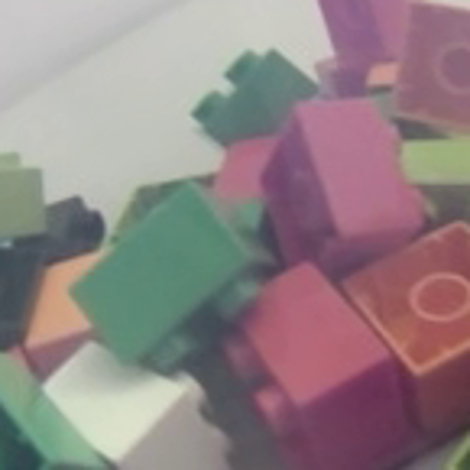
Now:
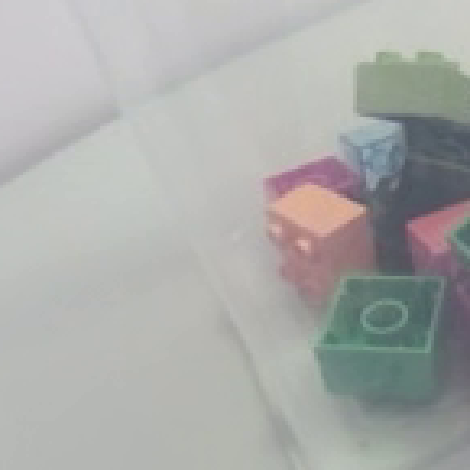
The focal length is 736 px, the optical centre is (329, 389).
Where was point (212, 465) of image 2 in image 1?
out of view
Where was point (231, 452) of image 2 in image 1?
out of view
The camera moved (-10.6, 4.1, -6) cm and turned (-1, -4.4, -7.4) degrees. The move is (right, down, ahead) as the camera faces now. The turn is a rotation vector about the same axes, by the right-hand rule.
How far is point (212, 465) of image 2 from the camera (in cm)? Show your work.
Match in image 1: out of view, so can't triangulate
Depth: about 21.6 cm
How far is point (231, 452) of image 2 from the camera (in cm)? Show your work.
Match in image 1: out of view, so can't triangulate
Depth: about 21.7 cm
